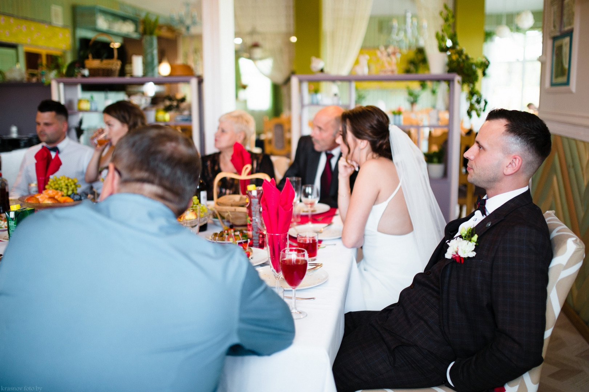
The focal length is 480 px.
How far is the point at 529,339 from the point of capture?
51.3 inches

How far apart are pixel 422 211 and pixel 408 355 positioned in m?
0.92

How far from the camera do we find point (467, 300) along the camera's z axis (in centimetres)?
149

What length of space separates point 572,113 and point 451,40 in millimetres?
2238

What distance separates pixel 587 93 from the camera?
3.15 m

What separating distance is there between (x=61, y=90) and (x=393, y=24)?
20.0 feet

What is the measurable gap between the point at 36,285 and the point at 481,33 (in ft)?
34.9

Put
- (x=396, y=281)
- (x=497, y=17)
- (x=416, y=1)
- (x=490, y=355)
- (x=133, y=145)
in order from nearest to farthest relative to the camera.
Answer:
(x=133, y=145) < (x=490, y=355) < (x=396, y=281) < (x=416, y=1) < (x=497, y=17)

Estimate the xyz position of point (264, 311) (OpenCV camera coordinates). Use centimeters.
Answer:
(-7, 26, 107)

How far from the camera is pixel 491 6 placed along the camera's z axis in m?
11.2

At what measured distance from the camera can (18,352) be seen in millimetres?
1022

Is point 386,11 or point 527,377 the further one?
point 386,11

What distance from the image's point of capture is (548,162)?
3.88 m

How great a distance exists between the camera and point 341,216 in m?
2.63

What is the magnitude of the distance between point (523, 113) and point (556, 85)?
262 cm

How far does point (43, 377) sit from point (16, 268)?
24 cm

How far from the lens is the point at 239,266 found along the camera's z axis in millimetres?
1003

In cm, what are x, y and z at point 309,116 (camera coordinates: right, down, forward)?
(18, -100, 606)

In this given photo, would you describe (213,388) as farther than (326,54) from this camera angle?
No

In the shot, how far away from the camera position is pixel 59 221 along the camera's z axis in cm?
101

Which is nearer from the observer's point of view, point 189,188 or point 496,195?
point 189,188

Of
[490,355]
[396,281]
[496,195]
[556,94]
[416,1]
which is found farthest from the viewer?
[416,1]

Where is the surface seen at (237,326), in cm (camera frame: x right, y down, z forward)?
(-12, 28, 103)
